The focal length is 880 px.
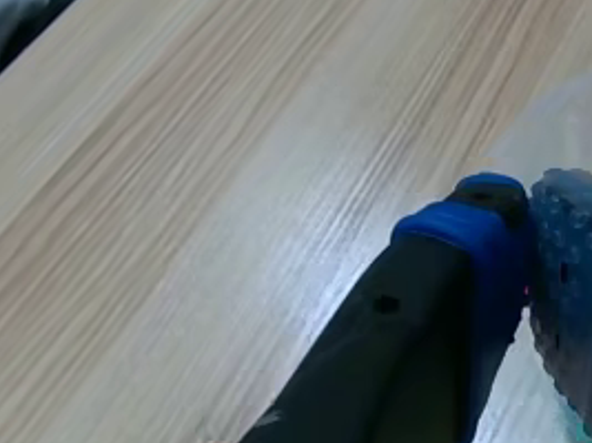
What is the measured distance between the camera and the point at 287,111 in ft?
1.206

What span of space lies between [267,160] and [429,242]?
0.253 metres

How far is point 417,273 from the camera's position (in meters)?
0.098

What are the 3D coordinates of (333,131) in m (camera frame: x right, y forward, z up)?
(0.016, 0.353, 0.036)

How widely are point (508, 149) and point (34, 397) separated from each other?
19.3 cm

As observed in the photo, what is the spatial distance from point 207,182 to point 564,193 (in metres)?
0.255

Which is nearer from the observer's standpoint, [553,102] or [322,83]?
[553,102]

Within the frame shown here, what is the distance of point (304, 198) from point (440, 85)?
0.239ft

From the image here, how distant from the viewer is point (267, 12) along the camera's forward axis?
0.411 m

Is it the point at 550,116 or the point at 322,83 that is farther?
the point at 322,83

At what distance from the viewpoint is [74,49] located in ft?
1.428

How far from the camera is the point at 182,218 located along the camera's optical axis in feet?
1.148

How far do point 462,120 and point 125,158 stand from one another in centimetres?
14.1

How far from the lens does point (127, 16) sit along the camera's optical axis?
1.442 ft

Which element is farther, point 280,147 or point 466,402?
point 280,147

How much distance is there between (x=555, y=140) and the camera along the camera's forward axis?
0.223m

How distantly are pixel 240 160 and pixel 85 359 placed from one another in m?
0.095

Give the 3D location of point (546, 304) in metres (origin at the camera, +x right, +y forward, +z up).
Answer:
(0.035, 0.119, -0.012)

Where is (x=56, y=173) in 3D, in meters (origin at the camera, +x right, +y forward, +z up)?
(-0.098, 0.386, 0.021)

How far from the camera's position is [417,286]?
0.094m

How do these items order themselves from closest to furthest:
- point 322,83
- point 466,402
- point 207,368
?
point 466,402 < point 207,368 < point 322,83

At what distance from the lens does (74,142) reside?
0.395 m

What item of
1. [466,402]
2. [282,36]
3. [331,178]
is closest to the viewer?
[466,402]
